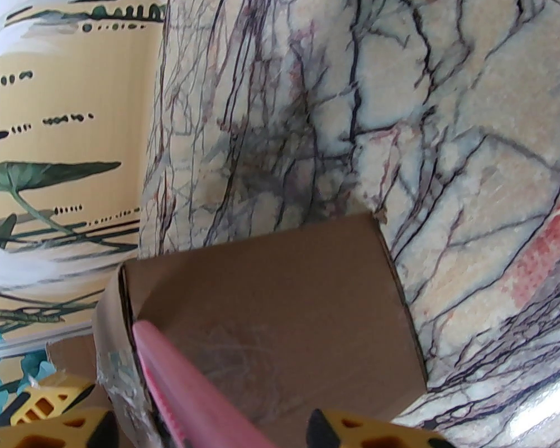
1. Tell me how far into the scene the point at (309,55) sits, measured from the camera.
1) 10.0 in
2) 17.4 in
1
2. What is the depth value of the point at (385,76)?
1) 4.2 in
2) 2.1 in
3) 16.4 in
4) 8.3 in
4
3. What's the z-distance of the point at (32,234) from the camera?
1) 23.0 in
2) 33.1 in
1
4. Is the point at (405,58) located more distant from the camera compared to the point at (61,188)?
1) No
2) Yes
1
